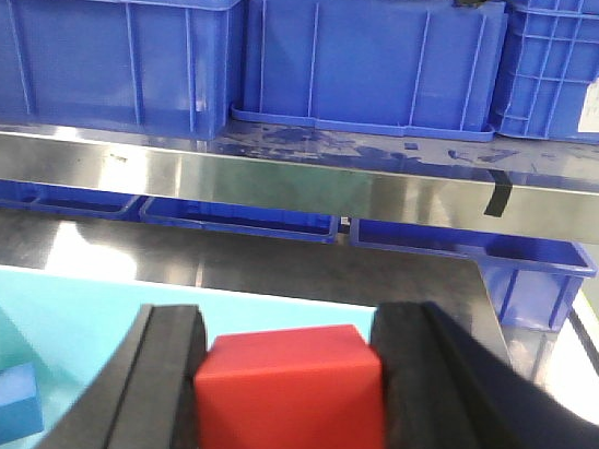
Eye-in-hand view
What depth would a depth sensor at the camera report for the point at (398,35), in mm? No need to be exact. Roughly 676 mm.
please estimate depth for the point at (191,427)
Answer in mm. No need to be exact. Roughly 91 mm.
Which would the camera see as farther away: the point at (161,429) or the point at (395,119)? The point at (395,119).
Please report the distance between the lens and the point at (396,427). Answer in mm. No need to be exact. Roughly 85 mm.
